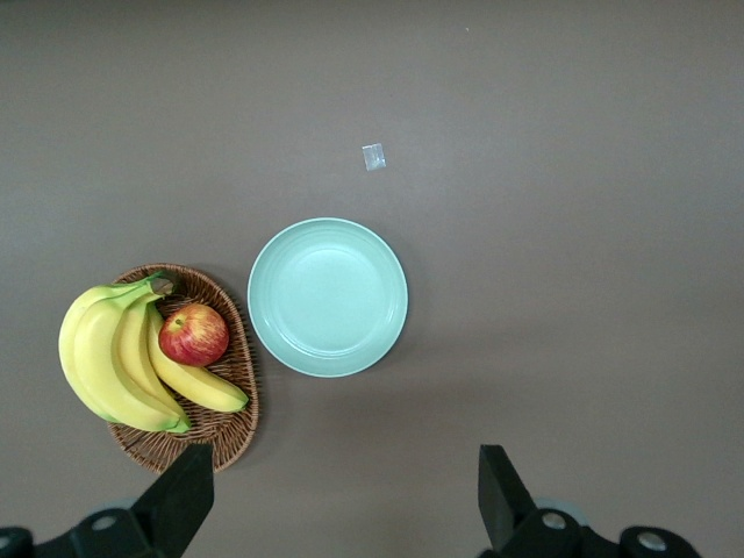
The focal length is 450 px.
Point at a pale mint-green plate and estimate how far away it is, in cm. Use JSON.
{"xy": [327, 284], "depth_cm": 56.8}
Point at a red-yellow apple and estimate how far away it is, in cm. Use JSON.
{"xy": [194, 336], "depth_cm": 51.7}
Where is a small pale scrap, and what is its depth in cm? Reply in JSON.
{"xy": [373, 151], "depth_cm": 55.5}
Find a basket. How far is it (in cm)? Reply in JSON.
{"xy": [228, 430], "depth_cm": 58.8}
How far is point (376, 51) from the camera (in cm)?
54.4
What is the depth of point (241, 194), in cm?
57.0
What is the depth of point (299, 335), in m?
0.573
